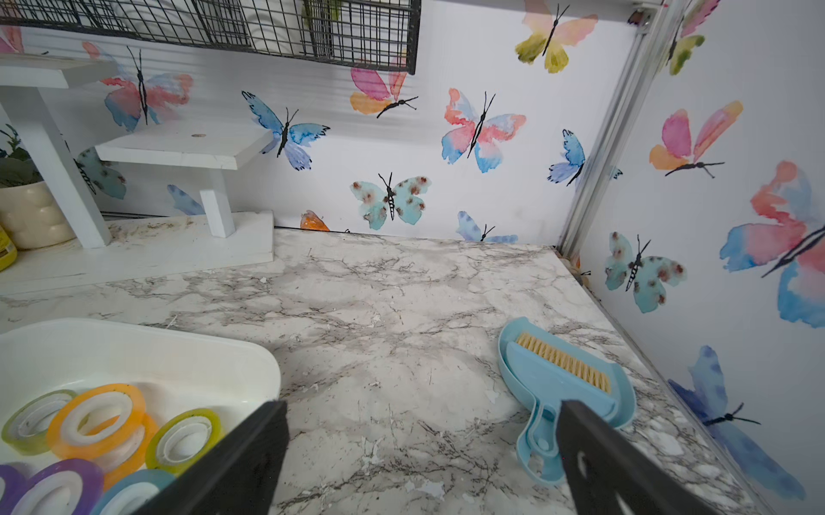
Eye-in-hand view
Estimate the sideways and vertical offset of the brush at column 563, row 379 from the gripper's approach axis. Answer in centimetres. Move the gripper 15.8 cm to the right and 16.2 cm down.
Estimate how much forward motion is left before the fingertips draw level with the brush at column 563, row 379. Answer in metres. Approximately 0.162 m.
